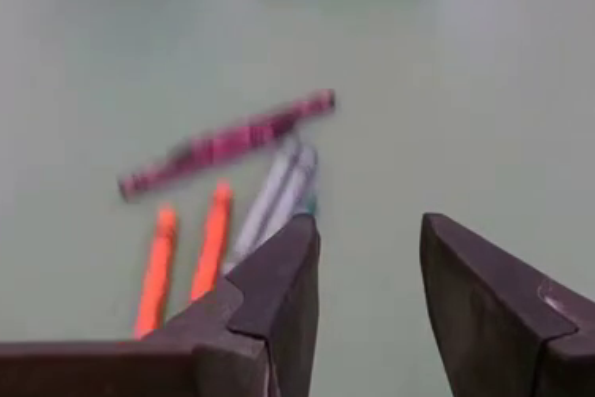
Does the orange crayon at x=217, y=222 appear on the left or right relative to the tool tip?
left
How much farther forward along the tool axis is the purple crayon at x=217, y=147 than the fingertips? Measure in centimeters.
15.5
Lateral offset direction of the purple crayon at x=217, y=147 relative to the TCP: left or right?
left
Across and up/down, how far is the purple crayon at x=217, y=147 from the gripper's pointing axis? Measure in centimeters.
left 6.5 and down 3.4
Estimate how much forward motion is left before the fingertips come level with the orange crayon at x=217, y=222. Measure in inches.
4.5
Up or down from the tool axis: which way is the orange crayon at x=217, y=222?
down
